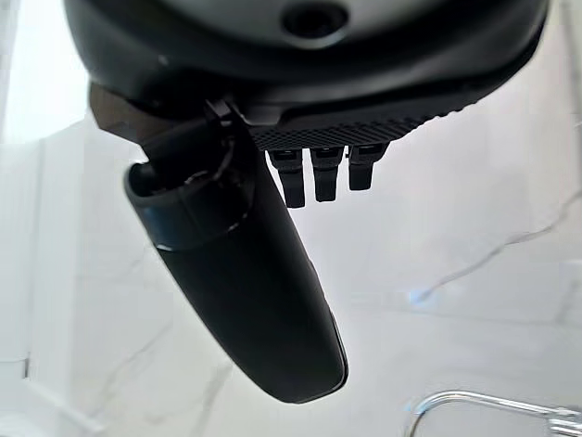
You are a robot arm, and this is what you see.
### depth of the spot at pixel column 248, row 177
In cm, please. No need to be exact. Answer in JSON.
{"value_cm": 6}

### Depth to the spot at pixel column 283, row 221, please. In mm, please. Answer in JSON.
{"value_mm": 76}

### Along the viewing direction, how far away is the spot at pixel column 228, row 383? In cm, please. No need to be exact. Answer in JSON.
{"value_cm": 70}

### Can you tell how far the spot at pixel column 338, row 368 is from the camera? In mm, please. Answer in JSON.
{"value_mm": 95}

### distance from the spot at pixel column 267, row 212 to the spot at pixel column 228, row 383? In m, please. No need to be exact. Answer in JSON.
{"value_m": 0.77}

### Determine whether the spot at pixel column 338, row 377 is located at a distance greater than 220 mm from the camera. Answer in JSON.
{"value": false}

